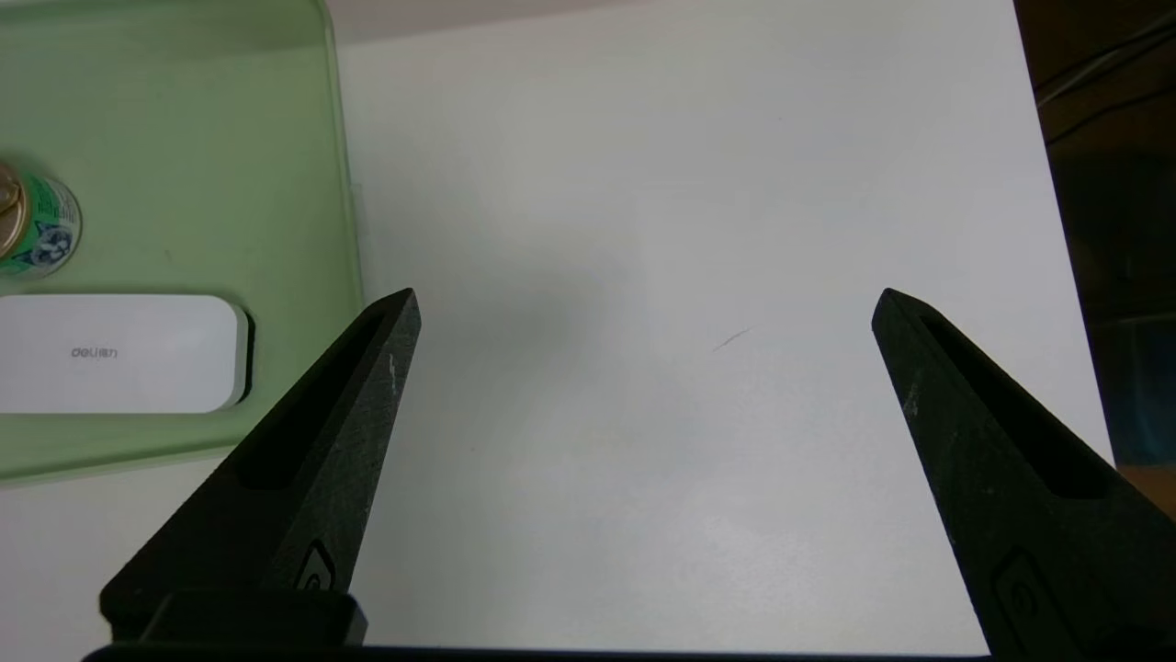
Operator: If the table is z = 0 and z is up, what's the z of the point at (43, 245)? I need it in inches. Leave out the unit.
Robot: 1
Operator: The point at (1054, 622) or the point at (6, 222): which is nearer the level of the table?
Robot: point at (6, 222)
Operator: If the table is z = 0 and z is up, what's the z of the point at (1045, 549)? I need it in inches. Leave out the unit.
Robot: 10
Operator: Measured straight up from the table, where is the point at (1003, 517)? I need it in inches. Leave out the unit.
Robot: 10
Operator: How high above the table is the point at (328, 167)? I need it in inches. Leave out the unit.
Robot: 0
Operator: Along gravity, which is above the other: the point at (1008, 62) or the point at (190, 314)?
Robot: point at (190, 314)
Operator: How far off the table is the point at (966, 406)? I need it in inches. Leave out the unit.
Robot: 10
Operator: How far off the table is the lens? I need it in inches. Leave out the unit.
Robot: 13
